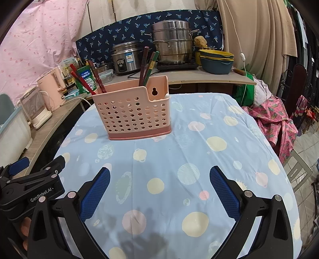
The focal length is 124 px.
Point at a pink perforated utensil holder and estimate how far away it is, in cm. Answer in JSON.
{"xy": [133, 112], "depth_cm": 28.4}
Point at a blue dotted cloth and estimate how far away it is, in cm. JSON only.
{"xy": [179, 159], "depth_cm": 26.9}
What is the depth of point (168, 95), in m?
0.274
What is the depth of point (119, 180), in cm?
24.4
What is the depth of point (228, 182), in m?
0.074
